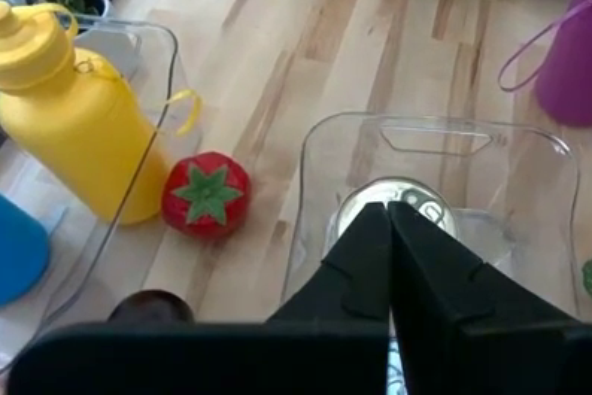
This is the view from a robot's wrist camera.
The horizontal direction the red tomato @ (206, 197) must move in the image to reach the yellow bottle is left.
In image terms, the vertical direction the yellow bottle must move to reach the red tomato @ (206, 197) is down.
